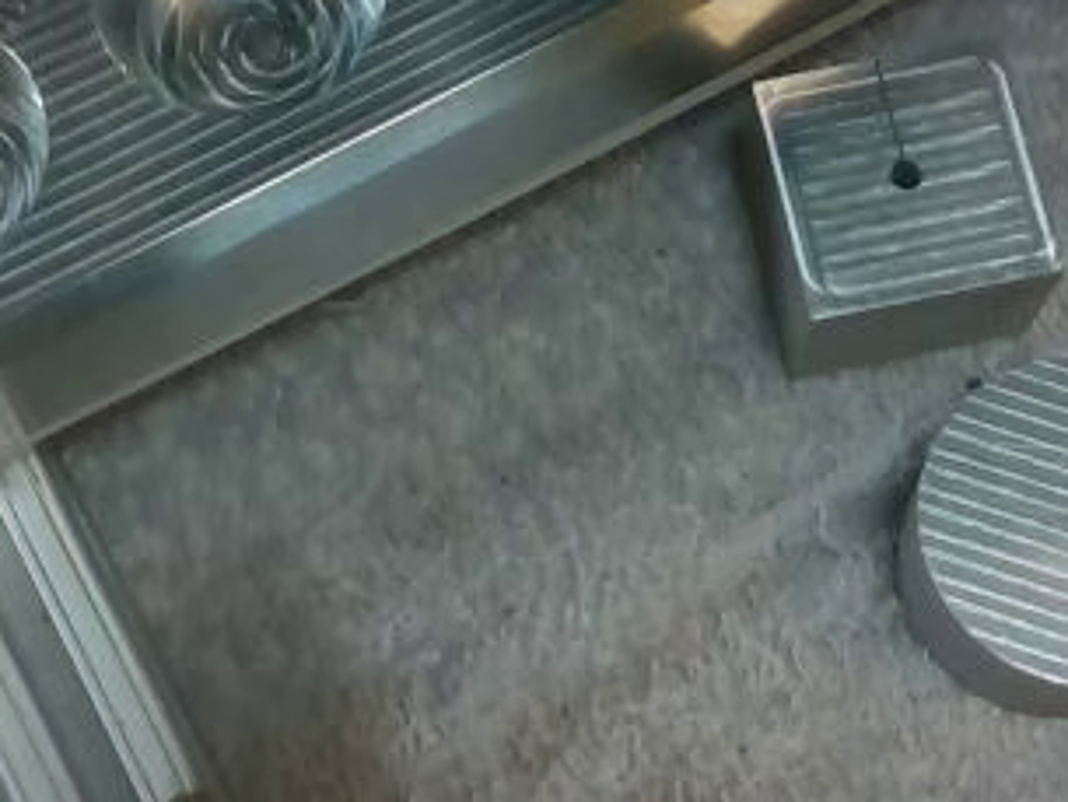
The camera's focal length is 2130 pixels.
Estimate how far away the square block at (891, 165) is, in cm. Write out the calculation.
True size: about 4.5 cm
Edges: (869, 64), (932, 351)
Size in the image = sqrt((932 - 869)^2 + (351 - 64)^2) = 294 px
Depth = focal length * true size / size in the image = 2130 * 4.5 / 294 = 32.6 cm
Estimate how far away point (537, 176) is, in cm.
32.6
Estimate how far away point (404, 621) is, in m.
0.329
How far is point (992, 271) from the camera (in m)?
0.314
